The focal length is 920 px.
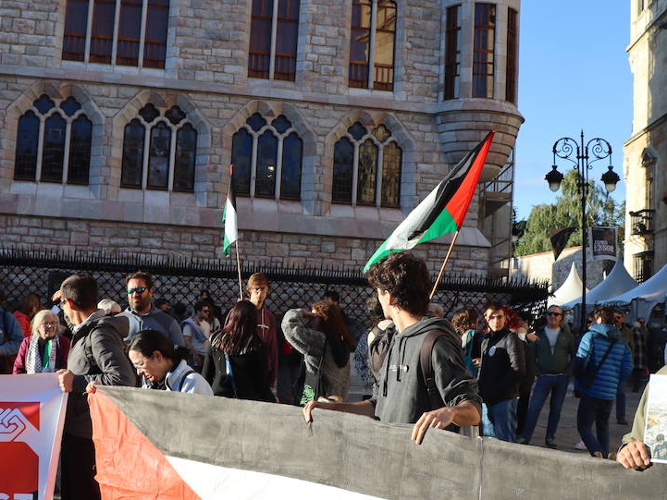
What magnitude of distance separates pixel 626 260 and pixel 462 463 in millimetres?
42692

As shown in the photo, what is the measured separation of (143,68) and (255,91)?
2.79m

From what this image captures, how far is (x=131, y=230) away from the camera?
22.0 metres

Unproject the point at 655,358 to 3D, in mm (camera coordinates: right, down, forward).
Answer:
(6656, 2241, 19225)

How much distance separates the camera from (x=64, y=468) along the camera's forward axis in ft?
16.6

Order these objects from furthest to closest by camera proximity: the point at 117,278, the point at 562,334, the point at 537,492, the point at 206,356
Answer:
the point at 117,278 → the point at 562,334 → the point at 206,356 → the point at 537,492

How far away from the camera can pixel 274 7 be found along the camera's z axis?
23.2 m

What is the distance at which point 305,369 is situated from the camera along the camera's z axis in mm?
8127

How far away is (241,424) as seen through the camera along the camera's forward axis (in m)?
4.20

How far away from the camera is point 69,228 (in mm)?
21677

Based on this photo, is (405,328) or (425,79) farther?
(425,79)

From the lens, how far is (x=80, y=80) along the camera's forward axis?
870 inches

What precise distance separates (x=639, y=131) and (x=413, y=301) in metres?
38.0

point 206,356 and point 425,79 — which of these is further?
point 425,79

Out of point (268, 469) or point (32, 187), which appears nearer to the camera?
point (268, 469)

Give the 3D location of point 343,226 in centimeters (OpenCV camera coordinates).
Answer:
(25, -57, 2286)

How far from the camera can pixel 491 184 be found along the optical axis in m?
24.5

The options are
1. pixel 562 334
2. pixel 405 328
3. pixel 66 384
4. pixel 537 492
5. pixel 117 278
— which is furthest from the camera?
pixel 117 278

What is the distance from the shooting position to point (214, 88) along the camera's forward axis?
74.2 feet

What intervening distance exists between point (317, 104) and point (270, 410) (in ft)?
63.8

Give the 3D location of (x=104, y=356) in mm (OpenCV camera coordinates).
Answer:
(-1205, 561, 4851)

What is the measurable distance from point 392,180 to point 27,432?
19.0 meters

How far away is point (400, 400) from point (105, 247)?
18801 millimetres
